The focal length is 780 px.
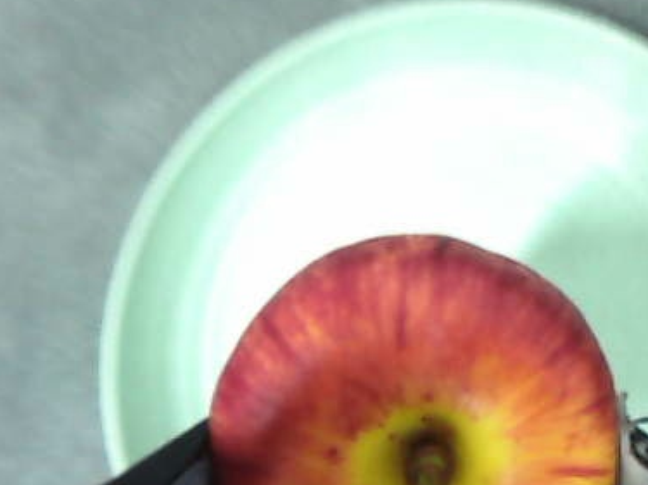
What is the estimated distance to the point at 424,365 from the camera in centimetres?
11.2

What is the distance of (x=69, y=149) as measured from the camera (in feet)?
0.95

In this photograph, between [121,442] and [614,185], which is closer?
[614,185]

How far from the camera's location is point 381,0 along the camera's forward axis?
258mm

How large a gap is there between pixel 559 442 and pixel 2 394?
0.23 metres

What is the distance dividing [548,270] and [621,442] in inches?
4.36

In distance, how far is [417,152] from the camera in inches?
9.51

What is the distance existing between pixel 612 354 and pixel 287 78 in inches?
4.93

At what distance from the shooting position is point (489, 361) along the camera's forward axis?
111 mm

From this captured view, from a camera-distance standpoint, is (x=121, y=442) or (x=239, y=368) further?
(x=121, y=442)

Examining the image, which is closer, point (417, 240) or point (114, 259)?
point (417, 240)

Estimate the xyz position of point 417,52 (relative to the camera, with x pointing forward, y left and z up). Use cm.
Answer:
(23.2, -2.8, 5.6)

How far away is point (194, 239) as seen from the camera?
0.820 feet

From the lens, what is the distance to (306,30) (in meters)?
0.27

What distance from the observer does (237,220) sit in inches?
9.90

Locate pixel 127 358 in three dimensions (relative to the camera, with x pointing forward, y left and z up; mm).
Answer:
(244, 59, -35)

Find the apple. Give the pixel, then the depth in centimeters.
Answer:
(415,472), 11.4 centimeters

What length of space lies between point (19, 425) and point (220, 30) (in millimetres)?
152
